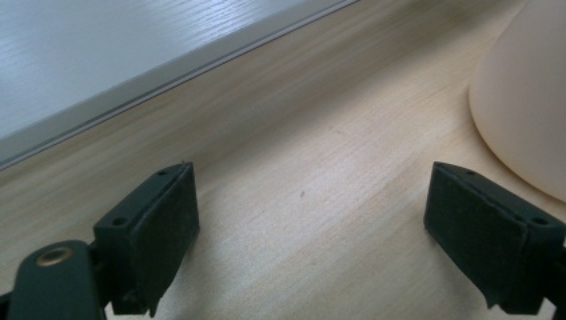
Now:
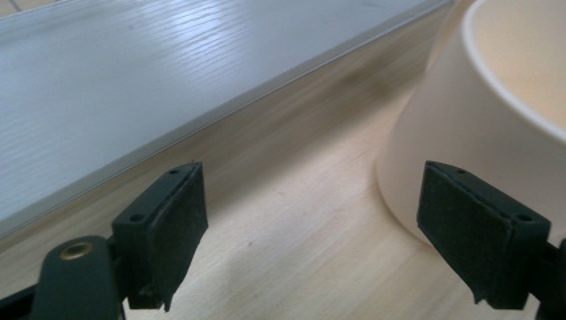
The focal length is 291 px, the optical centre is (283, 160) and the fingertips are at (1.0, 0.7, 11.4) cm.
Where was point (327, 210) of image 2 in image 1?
[404, 154]
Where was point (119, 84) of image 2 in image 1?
out of view
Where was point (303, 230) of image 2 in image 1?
[374, 178]
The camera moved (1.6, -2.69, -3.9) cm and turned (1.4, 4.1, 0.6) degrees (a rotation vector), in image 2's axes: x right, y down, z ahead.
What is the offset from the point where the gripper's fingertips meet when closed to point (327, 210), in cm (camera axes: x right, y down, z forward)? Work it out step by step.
Match in image 1: (404, 154)
Lens distortion: small
Corrected for the turn = (404, 154) rotated by (-1.4, -4.1, -0.6) degrees = (380, 160)
Parallax in x = 380 − 327 = 53 px
Pixels from centre = 380 − 283 = 97 px
Depth = (focal length × move right − pixels from centre × move ahead) ÷ parallax = (291 × 1.6 − 97 × (-3.9)) ÷ 53 = (465.6 − (-378.3)) ÷ 53 = 843.9 ÷ 53 = 15.9 cm
Right of the camera = (x − centre x) × depth ÷ focal length = (327 − 283) × 15.9 ÷ 291 = 2.4 cm
Down from the camera = (y − centre y) × depth ÷ focal length = (210 − 160) × 15.9 ÷ 291 = 2.7 cm
Offset = (right, down, depth) − fingertips = (2.4, 2.7, 15.9) − (1.0, 0.7, 11.4) = (1.4, 2.0, 4.5) cm
Between the fingers? no
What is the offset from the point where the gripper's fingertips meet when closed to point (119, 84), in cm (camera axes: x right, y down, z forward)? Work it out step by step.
Match in image 1: out of view, so can't triangulate
Estimated depth ≈ 17.2 cm
Right of the camera = (x − centre x) × depth ÷ focal length = (119 − 283) × 17.2 ÷ 291 = -9.7 cm
Down from the camera = (y − centre y) × depth ÷ focal length = (84 − 160) × 17.2 ÷ 291 = -4.5 cm
Offset = (right, down, depth) − fingertips = (-9.7, -4.5, 17.2) − (1.0, 0.7, 11.4) = (-10.7, -5.2, 5.8) cm
Between the fingers? no
